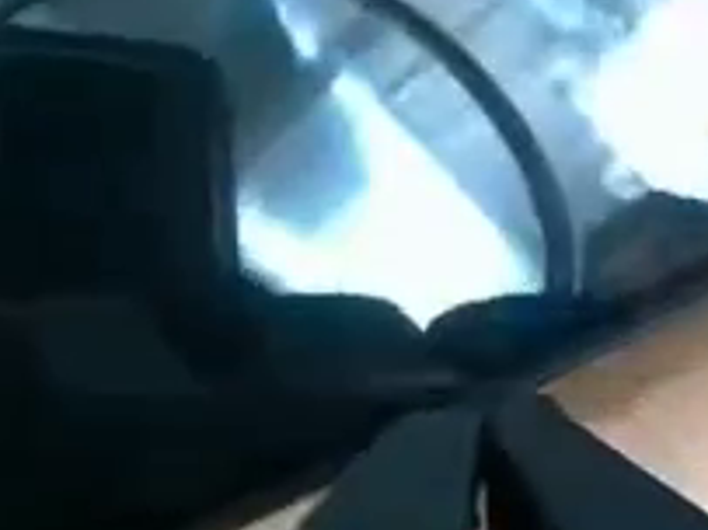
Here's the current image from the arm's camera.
Query: distance camera the spot at pixel [423, 207]
Answer in a sentence.
Result: Its depth is about 11.8 cm.
Query: Say the depth of the spot at pixel [395, 291]. Tell me briefly.
Result: About 11.7 cm from the camera.
Query: distance camera the spot at pixel [556, 465]
Tell me briefly.
Result: Approximately 8.5 cm.
Query: Estimate the true distance between the spot at pixel [434, 301] and the spot at pixel [395, 291]. Tell me briefly.
Result: ~0.4 cm
Query: How far into the scene is the spot at pixel [476, 197], counting from the camera? Answer in a sentence.
Result: It's 11.9 cm away.
Query: Not the pixel distance, the real one: how far is the spot at pixel [423, 207] from the spot at pixel [556, 465]? Answer in a sentence.
Result: It comes to 4.0 cm.
